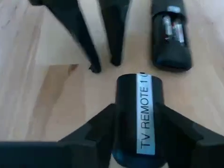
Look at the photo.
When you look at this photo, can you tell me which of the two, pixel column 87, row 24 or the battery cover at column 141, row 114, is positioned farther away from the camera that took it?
pixel column 87, row 24
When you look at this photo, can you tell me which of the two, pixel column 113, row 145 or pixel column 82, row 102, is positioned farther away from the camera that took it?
pixel column 82, row 102
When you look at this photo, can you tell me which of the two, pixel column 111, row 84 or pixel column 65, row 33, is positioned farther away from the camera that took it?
pixel column 65, row 33
